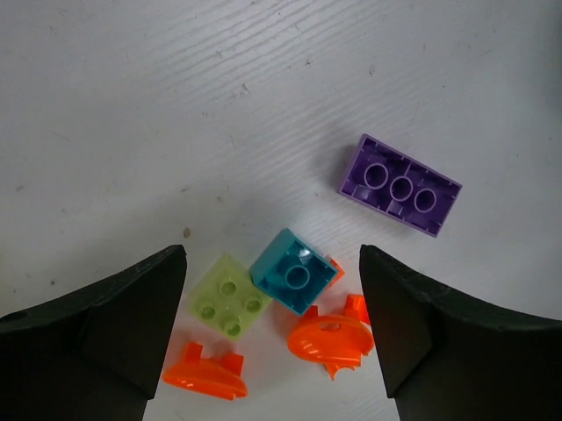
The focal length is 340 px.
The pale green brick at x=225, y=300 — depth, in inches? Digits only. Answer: 6.7
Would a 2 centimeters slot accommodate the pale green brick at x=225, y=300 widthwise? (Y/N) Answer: N
